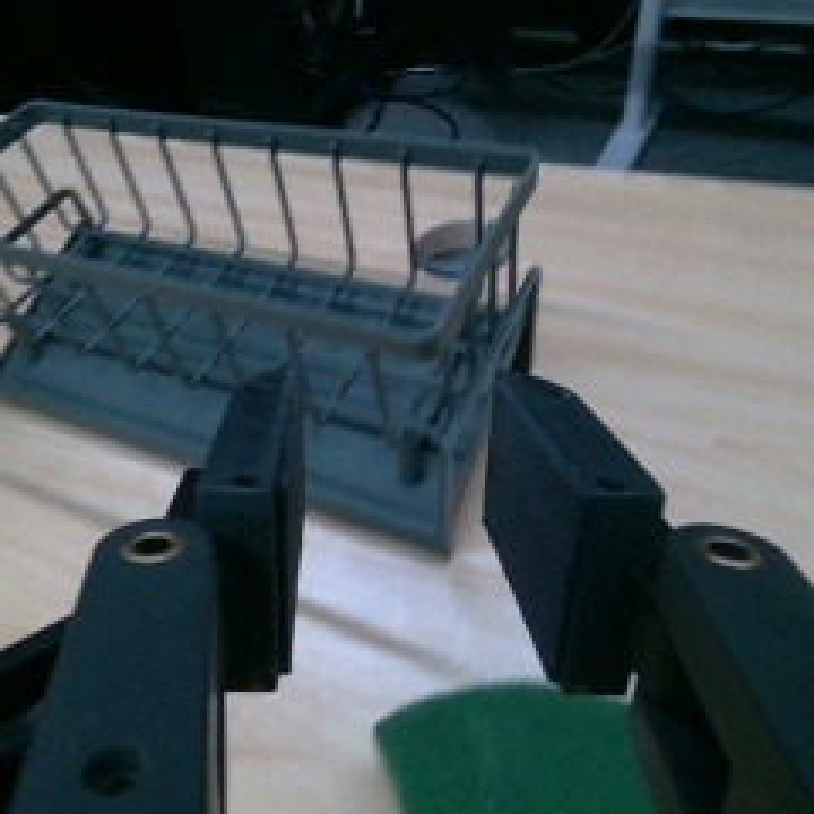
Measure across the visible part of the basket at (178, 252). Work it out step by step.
Physical size ≈ 13.3 cm
Edge pixels: (148, 446), (260, 126)
Apparent size = √((260 - 148)² + (446 - 126)²) = 339 px
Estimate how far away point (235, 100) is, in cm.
156.1
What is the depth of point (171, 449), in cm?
30.0
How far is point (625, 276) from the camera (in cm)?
33.6
